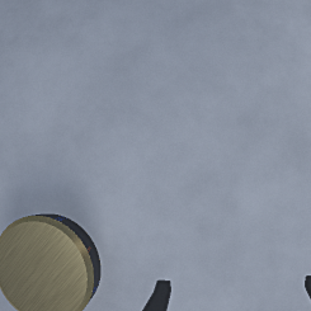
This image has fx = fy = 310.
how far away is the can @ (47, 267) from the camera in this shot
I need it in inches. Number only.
8.4
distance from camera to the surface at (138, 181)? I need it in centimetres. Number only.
25.3
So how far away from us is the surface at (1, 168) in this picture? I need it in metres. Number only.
0.258
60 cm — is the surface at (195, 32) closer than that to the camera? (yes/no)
yes
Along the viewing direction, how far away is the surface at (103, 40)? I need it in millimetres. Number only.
270
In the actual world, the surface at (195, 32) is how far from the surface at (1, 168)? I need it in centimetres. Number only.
21.3
